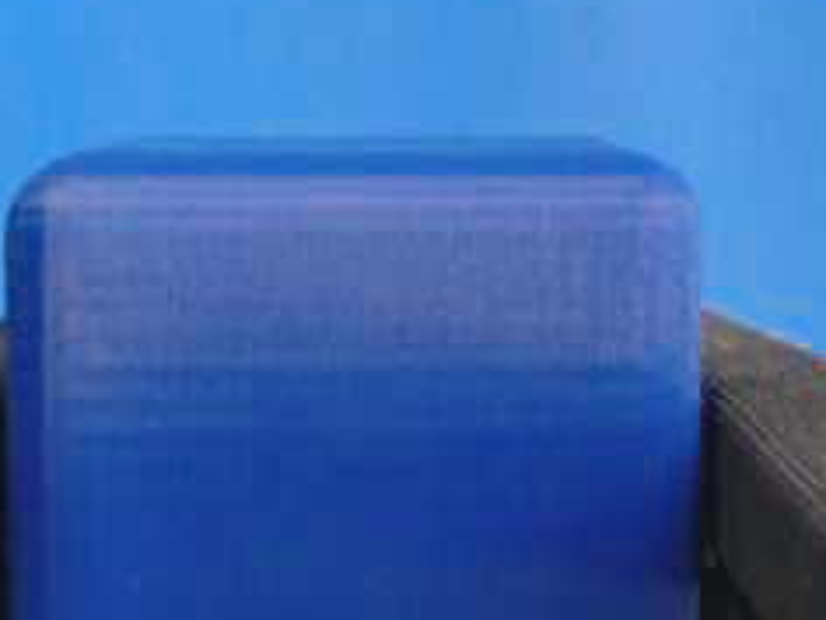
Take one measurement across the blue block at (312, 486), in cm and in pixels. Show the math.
Real size ≈ 4.2 cm
Edge pixels: (8, 486), (698, 486)
Size in the image = 698 - 8 = 690 px
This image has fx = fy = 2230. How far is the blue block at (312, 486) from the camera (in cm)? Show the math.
Depth = focal length × real size / size in the image = 2230 × 4.2 / 690 = 13.6 cm
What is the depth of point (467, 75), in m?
0.350
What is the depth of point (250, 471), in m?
0.135
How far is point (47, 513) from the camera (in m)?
0.135
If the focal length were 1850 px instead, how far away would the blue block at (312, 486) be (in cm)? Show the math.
Depth = focal length × real size / size in the image = 1850 × 4.2 / 690 = 11.3 cm
